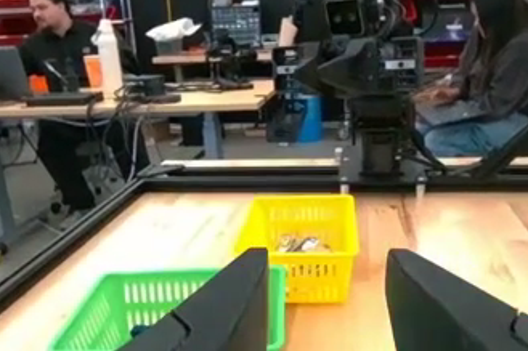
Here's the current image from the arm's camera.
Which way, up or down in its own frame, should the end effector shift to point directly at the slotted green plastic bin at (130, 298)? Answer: down
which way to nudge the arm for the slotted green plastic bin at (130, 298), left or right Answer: left
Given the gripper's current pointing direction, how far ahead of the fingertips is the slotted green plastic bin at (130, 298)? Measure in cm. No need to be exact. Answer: 27
